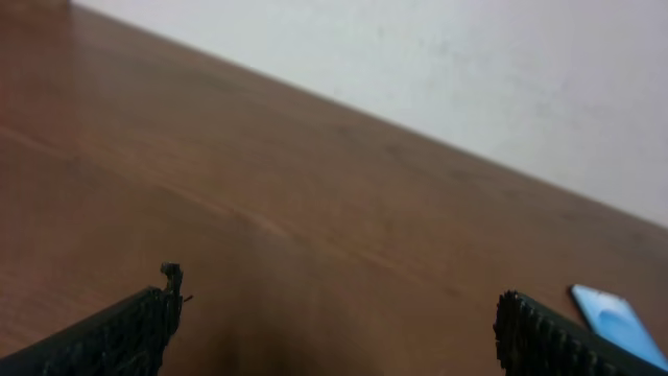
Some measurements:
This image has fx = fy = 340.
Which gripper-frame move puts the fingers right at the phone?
299 mm to the right / 213 mm down / 199 mm forward.
